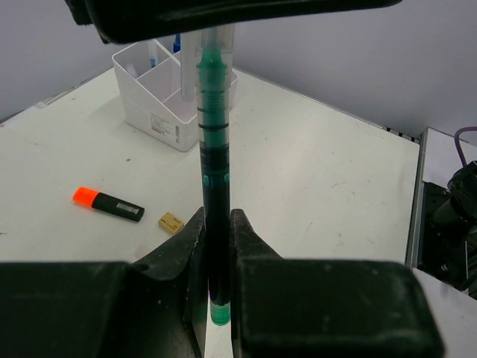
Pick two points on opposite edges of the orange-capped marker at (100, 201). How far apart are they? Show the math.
Real size: about 10.7 cm
Endpoints: (75, 193), (141, 215)
Size in the image = sqrt((141 - 75)^2 + (215 - 193)^2) = 70 px
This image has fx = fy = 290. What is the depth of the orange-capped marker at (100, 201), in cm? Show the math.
Distance = focal length * real size / size in the image = 290 * 10.7 / 70 = 44.3 cm
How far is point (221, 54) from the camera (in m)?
0.083
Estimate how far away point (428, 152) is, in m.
0.627
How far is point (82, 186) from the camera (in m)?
0.463
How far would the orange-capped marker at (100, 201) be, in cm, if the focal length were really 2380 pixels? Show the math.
Distance = focal length * real size / size in the image = 2380 * 10.7 / 70 = 363.8 cm
